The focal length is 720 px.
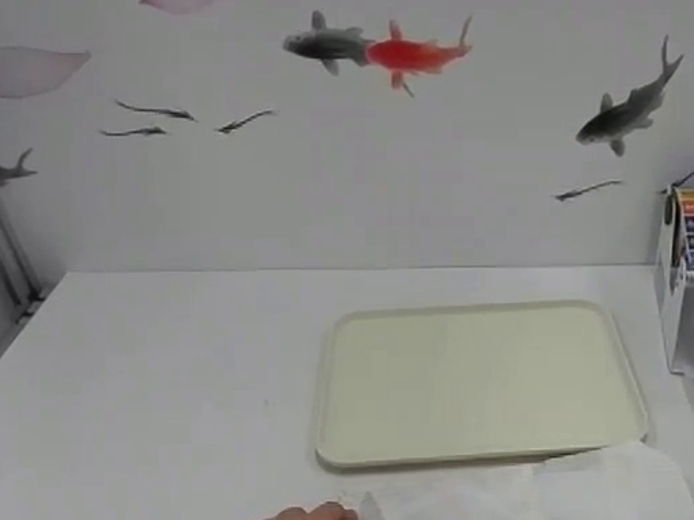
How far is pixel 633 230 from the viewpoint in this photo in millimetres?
822

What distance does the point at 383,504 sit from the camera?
598 millimetres

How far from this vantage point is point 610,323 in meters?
0.749

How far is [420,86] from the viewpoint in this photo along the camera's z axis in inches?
30.84

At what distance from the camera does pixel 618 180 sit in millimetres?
800

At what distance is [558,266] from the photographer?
855 millimetres

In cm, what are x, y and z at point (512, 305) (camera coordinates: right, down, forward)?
(18.8, 5.1, 80.4)

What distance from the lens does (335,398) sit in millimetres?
703

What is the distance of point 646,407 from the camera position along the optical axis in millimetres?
640

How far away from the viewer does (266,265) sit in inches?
35.88
